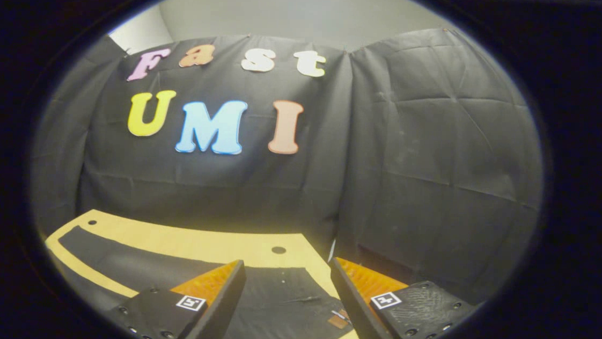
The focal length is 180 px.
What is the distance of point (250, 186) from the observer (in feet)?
2.826

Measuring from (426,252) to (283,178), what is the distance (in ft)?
2.502

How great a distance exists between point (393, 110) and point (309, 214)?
735 millimetres

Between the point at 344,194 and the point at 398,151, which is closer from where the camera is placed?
the point at 398,151

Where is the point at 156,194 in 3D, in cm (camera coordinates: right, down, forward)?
(-78.6, 12.2, 72.0)

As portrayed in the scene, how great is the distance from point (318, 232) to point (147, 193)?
1.032 metres

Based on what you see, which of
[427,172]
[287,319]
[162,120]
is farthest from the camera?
[162,120]

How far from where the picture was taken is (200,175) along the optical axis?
31.02 inches

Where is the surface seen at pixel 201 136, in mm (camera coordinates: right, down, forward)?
(-489, -206, 779)

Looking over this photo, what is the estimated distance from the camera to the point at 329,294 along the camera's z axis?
0.349 metres

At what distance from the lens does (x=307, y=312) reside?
0.898 feet

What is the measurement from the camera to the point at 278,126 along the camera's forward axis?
87.5cm

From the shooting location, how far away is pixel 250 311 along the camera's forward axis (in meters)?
0.255

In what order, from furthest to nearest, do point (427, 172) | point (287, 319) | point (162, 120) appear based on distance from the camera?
1. point (162, 120)
2. point (427, 172)
3. point (287, 319)

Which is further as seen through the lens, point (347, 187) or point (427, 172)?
point (347, 187)

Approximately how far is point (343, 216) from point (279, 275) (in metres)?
0.547

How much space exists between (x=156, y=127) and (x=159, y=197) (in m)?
0.456

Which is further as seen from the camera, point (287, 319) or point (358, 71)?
point (358, 71)

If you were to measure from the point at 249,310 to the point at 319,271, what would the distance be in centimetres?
27.8

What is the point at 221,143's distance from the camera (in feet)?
2.638

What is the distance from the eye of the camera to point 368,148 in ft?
2.584

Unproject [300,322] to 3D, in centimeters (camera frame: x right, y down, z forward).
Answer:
(1.1, 36.2, 23.7)

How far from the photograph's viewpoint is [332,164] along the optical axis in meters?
0.925
